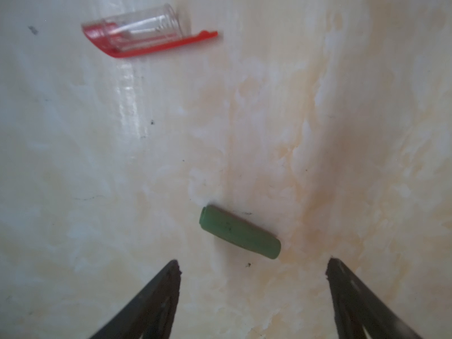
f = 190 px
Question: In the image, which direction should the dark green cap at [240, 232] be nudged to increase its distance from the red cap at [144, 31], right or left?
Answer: right

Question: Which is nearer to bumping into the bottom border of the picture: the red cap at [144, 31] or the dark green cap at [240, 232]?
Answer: the dark green cap

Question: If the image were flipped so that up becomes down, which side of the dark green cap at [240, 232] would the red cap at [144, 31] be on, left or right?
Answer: left

